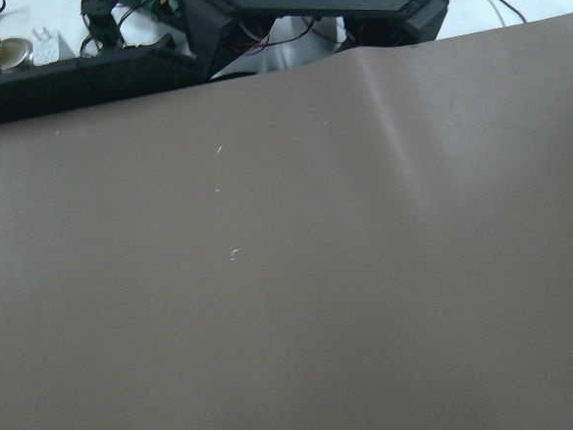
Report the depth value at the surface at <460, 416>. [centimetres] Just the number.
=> 34.4
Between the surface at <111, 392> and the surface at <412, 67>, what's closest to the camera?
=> surface at <111, 392>
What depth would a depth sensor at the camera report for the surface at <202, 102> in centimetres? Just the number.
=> 45.6
